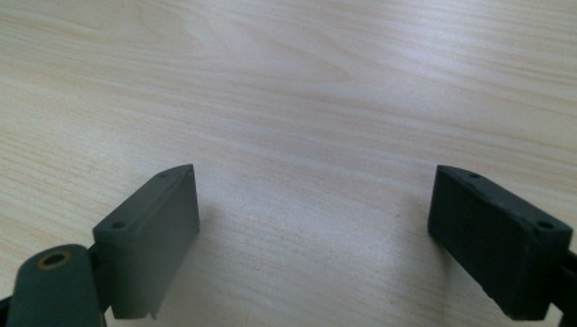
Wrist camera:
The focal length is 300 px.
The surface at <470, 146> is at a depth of 4.8 in.
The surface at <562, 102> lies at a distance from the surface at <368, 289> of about 4.9 in.
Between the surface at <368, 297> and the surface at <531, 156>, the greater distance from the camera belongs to the surface at <531, 156>.
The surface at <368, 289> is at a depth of 3.7 in.
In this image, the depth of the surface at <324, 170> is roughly 4.5 in.
